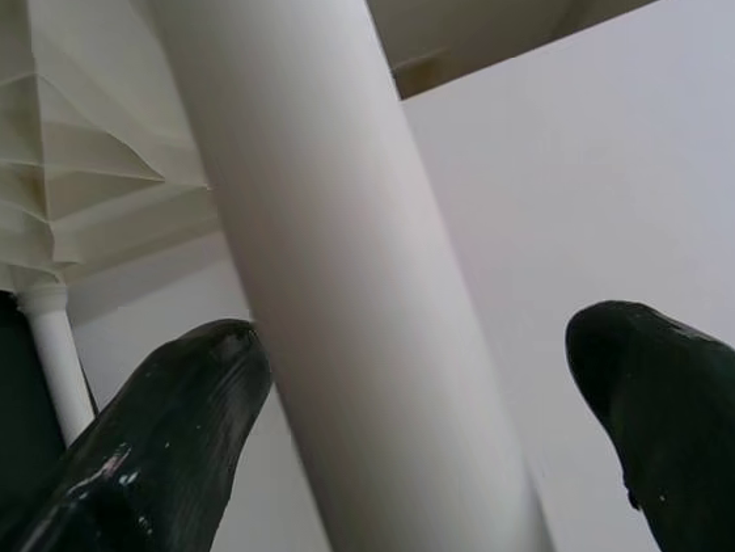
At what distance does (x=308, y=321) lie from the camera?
0.225ft

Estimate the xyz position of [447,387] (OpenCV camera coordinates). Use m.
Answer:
(0.010, 0.014, 0.067)

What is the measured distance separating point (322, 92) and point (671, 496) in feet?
0.23

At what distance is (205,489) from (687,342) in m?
0.07

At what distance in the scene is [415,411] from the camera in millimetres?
66

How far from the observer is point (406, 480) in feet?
0.22

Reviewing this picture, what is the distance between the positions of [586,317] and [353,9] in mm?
64

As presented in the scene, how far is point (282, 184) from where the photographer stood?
0.215 ft

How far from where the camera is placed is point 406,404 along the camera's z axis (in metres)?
0.07

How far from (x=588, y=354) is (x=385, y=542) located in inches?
1.92

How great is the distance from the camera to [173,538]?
0.209 feet

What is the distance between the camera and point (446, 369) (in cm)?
6.7

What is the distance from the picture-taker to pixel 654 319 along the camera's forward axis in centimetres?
8.3

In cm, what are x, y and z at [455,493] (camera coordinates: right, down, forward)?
(1.1, 2.7, 6.6)

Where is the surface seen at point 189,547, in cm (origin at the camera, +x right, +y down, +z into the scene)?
(-2.2, 3.4, 6.6)

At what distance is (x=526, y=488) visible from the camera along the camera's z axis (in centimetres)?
7.2
